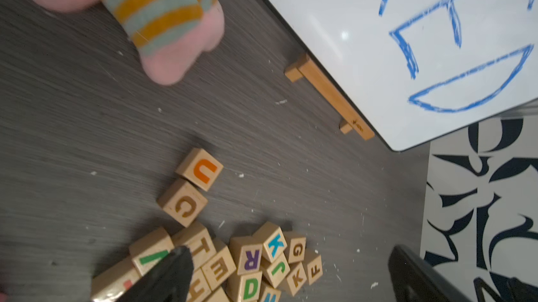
Measuring the gap starting at the pink plush toy at pixel (165,6) and ending at the gripper, which direction would the ruler point, from the camera's view, right or left? Answer: right
To touch the pink plush toy at pixel (165,6) and then the wooden easel at pixel (305,69), should the gripper travel to the left or right? Answer: right
If the wooden easel at pixel (305,69) should be pushed toward the block at pixel (199,168), do the fingers go on its right or left side in the camera image? Answer: right
Considering only the pink plush toy at pixel (165,6) and the wooden easel at pixel (305,69), is the pink plush toy at pixel (165,6) in the background or the foreground? Answer: the foreground
Suppose a leash fixed at the camera lets a toy go as far as the pink plush toy at pixel (165,6) at most. Could the toy get to the wooden easel at pixel (305,69)? Answer: no
